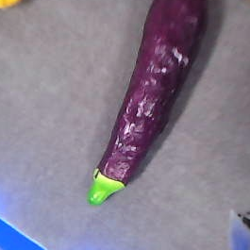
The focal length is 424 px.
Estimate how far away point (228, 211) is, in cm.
31.1
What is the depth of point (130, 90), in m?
0.29
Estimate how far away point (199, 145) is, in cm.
31.4
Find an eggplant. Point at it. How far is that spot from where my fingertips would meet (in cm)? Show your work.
Where the fingertips would meet: pixel (92, 225), depth ≈ 13.4 cm
Eggplant: pixel (152, 92), depth ≈ 28.3 cm
Ahead = object depth − fingertip depth = 28.3 − 13.4 = 14.9 cm
Right of the fingertips ≈ 3.9 cm
Down from the fingertips ≈ -5.9 cm
Straight-line distance = √(ahead² + right² + down²) = √(14.9² + 3.9² + (-5.9)²) = 16.5 cm
